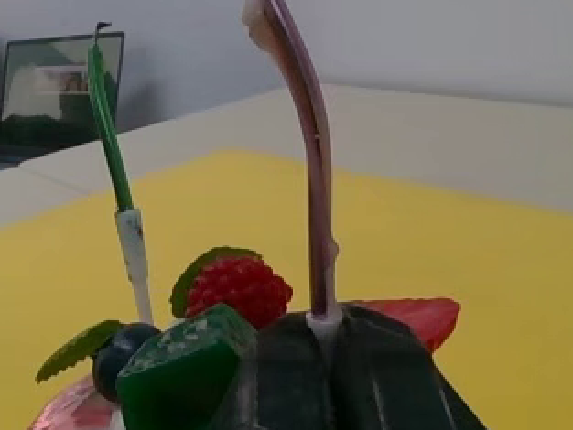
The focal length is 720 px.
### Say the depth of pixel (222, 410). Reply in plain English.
Pixel (222, 410) is at a depth of 7.3 centimetres.

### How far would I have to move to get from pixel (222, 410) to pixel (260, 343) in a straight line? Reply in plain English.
The distance separating pixel (222, 410) and pixel (260, 343) is roughly 1.4 centimetres.

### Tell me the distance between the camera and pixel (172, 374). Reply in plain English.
The distance from the camera to pixel (172, 374) is 11.2 centimetres.

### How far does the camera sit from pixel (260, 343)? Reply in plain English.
The camera's distance to pixel (260, 343) comes out to 8.6 centimetres.

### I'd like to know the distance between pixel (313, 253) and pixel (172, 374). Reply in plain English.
Going straight from pixel (313, 253) to pixel (172, 374) covers 3.0 centimetres.

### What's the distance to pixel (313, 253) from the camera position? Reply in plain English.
The camera sees pixel (313, 253) at a depth of 10.6 centimetres.

